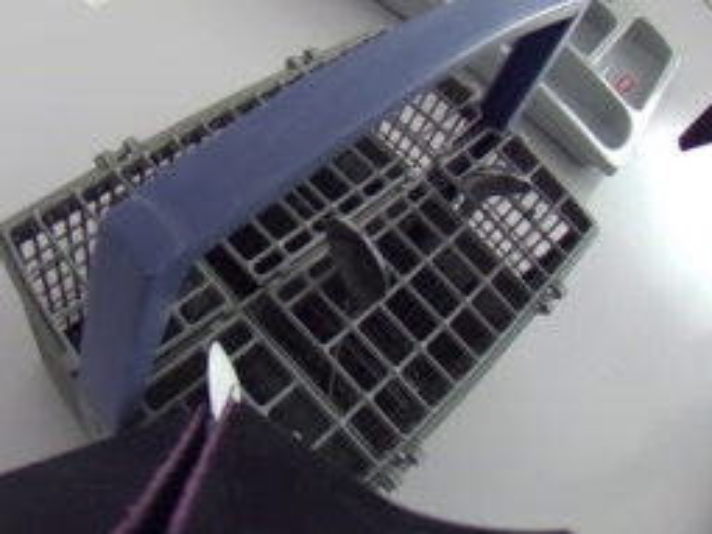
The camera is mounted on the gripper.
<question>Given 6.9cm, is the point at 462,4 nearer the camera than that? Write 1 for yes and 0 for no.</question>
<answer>0</answer>
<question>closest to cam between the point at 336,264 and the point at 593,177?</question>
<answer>The point at 336,264.</answer>
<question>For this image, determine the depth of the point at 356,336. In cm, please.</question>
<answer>About 21.4cm.</answer>
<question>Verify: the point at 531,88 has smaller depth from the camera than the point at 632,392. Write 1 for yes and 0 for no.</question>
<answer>1</answer>
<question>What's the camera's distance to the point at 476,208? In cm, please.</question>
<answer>About 26.4cm.</answer>
